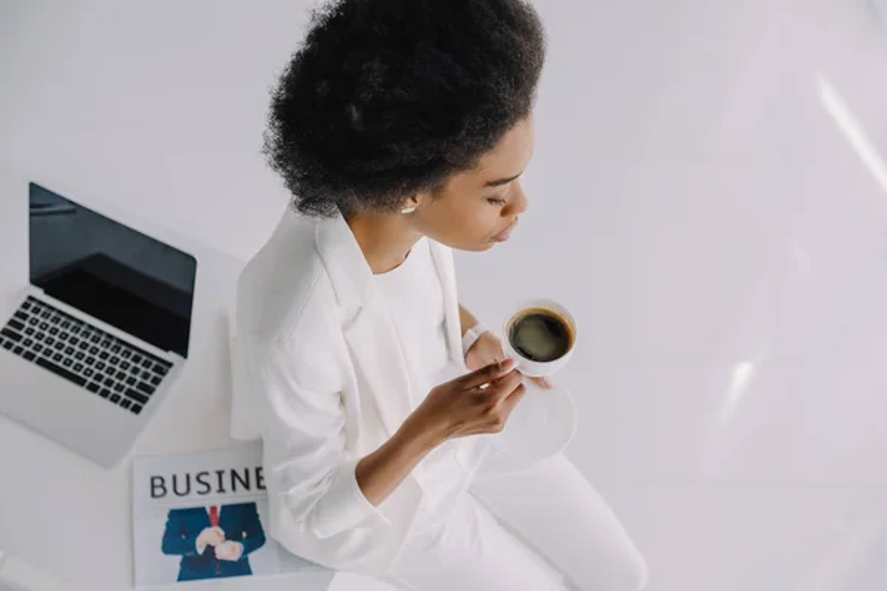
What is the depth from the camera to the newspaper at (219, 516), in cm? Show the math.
Opposite edges: (133, 573), (332, 573)
True span across the view: about 30.6 cm
Span in the image = 332 - 133 = 199 px
Focal length: about 920 px
Depth = focal length * true span / span in the image = 920 * 30.6 / 199 = 141.5 cm
